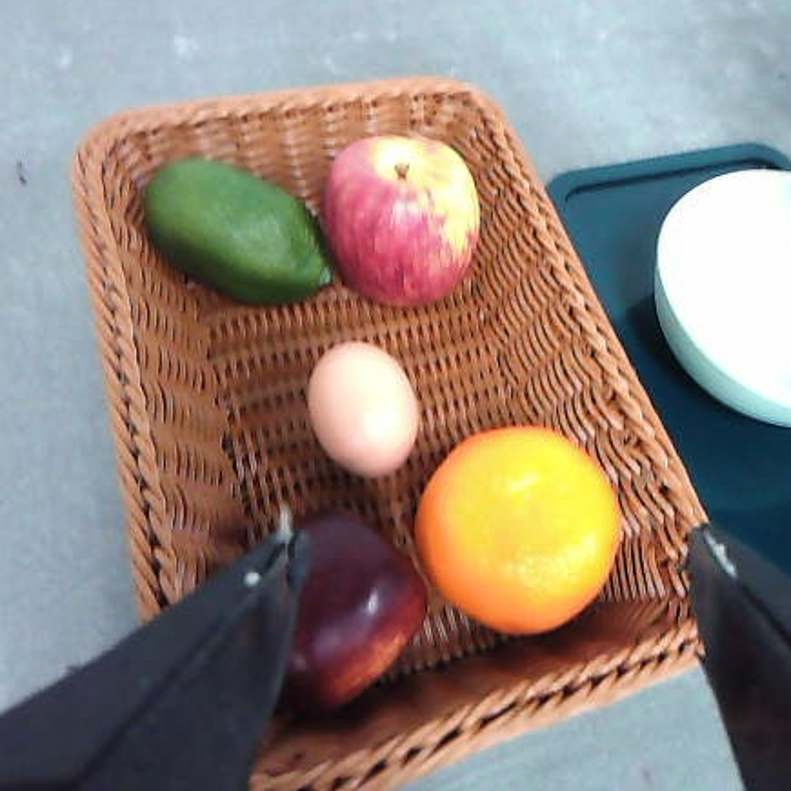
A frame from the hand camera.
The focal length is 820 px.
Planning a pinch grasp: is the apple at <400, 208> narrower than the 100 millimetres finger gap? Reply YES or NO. YES.
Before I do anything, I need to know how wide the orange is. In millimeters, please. Roughly 74 millimetres.
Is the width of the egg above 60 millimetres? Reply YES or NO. NO.
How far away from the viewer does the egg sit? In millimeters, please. Roughly 331 millimetres.
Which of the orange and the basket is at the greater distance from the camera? The basket.
